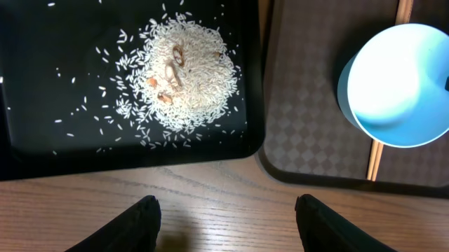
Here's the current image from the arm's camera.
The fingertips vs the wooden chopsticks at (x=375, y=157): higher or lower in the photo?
lower

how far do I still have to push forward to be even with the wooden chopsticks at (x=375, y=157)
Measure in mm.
about 166mm

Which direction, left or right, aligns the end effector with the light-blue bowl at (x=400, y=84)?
right

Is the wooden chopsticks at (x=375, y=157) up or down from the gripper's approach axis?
down

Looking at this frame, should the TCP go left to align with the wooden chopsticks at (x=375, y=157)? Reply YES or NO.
NO

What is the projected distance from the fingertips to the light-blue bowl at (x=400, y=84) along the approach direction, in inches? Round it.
about 8in

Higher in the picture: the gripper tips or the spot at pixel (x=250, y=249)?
the gripper tips

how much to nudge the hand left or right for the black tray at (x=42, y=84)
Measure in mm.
left by 192mm

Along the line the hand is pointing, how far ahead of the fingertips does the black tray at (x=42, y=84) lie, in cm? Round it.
about 16cm

